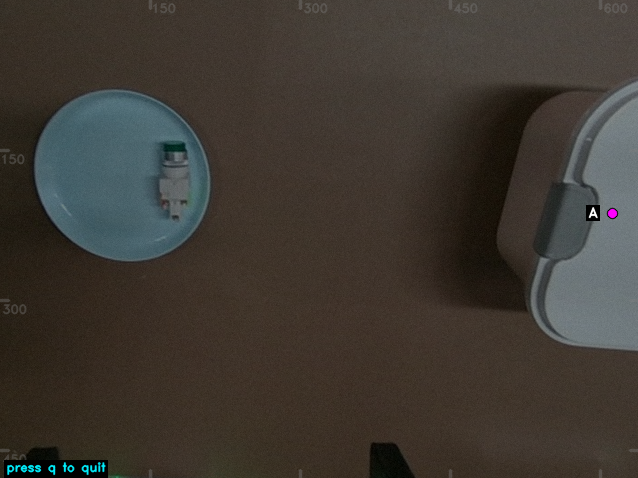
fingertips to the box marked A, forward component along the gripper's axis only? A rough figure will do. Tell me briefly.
About 27 centimeters along the axis.
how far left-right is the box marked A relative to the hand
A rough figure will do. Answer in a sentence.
It comes to 31 centimeters to the right.
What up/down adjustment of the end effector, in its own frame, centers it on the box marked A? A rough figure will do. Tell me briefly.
Estimate: 8 centimeters up.
